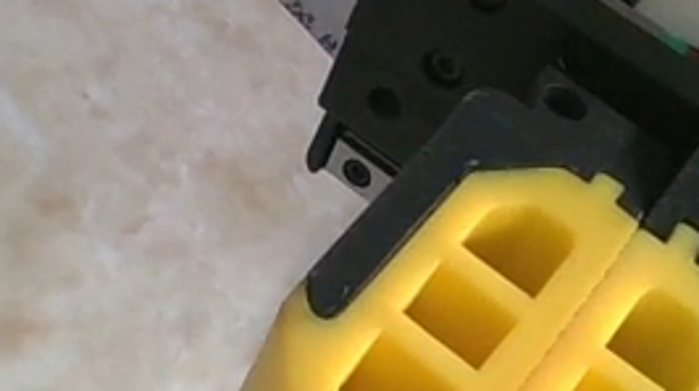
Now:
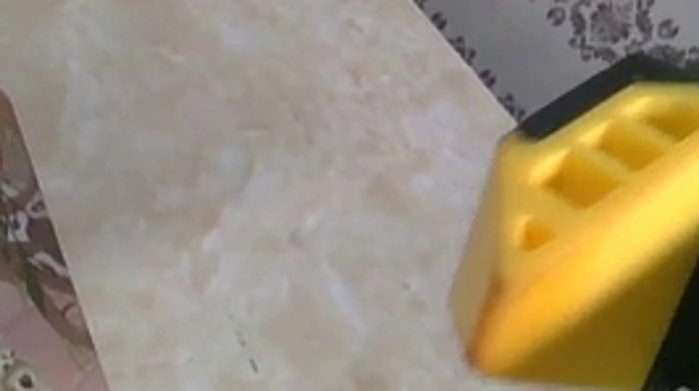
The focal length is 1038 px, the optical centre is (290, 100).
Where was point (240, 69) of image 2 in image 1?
out of view
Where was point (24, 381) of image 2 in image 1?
out of view
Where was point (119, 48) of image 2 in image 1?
out of view
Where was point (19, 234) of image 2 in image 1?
out of view
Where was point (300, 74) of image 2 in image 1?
out of view
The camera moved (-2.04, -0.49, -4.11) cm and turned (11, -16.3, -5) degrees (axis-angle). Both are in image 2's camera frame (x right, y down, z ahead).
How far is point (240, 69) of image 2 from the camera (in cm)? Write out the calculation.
Same point in image 1: out of view, so can't triangulate
Depth: about 60.3 cm
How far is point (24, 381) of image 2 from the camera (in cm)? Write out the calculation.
Same point in image 1: out of view, so can't triangulate
Depth: about 32.1 cm
